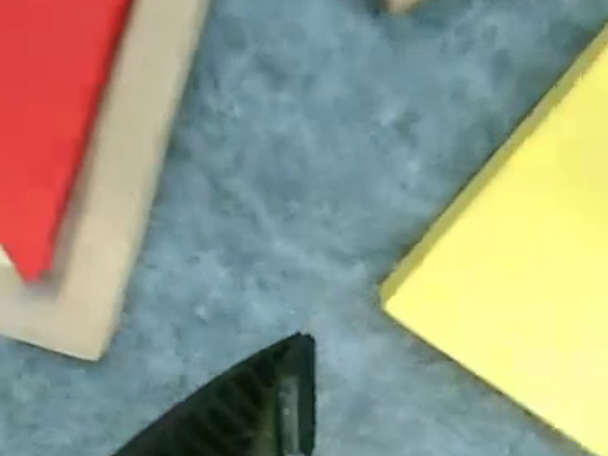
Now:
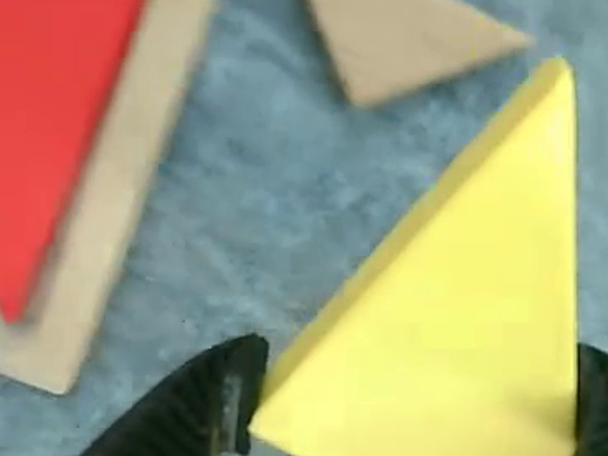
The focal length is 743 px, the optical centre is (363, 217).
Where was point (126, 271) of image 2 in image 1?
[153, 221]
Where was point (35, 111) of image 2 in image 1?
[39, 39]
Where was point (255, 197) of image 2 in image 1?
[288, 123]
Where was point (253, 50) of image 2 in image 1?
out of view
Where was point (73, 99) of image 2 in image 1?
[79, 22]
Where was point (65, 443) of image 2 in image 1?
[104, 416]
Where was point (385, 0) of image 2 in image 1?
out of view
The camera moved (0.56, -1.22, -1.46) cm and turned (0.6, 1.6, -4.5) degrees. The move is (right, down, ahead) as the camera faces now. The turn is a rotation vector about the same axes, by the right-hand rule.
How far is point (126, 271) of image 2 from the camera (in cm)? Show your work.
In image 1: (153, 221)
Lens distortion: small
Corrected for the turn = (153, 221) rotated by (-0.6, -1.6, 4.5) degrees = (130, 211)
Disparity in y = 211 − 271 = -60 px
Pixels from centre = 211 − 217 = -6 px
Depth = (focal length × move down − pixels from centre × move ahead) / disparity = (743 × (-1.22) − (-6) × (-1.46)) / (-60) = (-906.46 − 8.76) / (-60) = -915.22 / (-60) = 15.3 cm
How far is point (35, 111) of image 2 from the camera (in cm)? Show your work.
In image 1: (39, 39)
Lens distortion: small
Corrected for the turn = (39, 39) rotated by (-0.6, -1.6, 4.5) degrees = (30, 19)
Disparity in y = 19 − 111 = -92 px
Pixels from centre = 19 − 217 = -198 px
Depth = (focal length × move down − pixels from centre × move ahead) / disparity = (743 × (-1.22) − (-198) × (-1.46)) / (-92) = (-906.46 − 289.08) / (-92) = -1195.54 / (-92) = 13.0 cm
